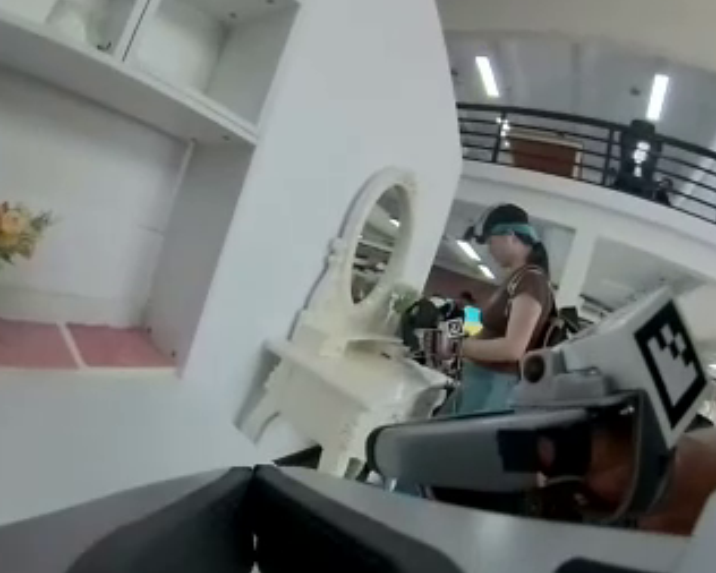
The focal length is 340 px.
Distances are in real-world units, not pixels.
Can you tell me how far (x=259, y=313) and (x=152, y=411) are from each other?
658mm

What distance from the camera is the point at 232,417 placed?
1.174m

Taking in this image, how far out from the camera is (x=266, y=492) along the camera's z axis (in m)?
0.090

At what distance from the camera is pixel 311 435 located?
1.075 meters

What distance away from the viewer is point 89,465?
298 mm

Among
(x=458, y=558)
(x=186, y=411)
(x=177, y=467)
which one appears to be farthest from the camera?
(x=186, y=411)

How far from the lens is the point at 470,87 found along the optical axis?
476.6 cm

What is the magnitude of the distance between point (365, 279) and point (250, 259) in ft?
2.614

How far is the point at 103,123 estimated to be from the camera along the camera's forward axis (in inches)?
21.48

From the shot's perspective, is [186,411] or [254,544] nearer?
[254,544]

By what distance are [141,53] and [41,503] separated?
33.00 inches

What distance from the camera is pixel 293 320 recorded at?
1.307 m

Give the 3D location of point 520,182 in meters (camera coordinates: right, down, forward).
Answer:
(2.030, -1.267, 4.234)

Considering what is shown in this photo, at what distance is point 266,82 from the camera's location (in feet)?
2.040

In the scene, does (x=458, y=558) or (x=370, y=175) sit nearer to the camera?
(x=458, y=558)

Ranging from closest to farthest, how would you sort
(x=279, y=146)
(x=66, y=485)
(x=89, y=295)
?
(x=66, y=485) < (x=89, y=295) < (x=279, y=146)

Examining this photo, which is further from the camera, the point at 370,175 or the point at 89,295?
the point at 370,175

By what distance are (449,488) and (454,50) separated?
18.698ft

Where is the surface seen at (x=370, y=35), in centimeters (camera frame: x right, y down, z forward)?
(9.8, -95.1, 118.4)

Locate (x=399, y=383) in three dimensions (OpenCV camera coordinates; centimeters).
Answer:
(17.8, 38.9, 138.5)

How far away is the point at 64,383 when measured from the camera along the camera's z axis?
16.01 inches

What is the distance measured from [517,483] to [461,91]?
5731mm

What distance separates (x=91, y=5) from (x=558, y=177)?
4.699 metres
